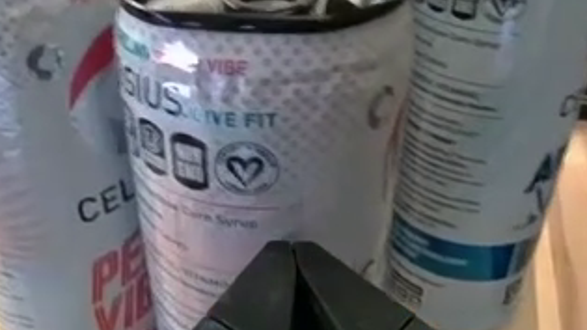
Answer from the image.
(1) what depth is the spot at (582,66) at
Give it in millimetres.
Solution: The depth is 178 millimetres.
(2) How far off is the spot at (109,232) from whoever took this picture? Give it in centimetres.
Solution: The spot at (109,232) sits about 14.9 centimetres away.
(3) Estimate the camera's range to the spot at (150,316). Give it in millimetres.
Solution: 174 millimetres, roughly.
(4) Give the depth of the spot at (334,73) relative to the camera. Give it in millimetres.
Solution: Somewhere near 99 millimetres.
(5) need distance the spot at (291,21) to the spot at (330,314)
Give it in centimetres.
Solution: Close to 4.6 centimetres.
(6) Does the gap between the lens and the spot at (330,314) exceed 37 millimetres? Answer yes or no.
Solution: yes
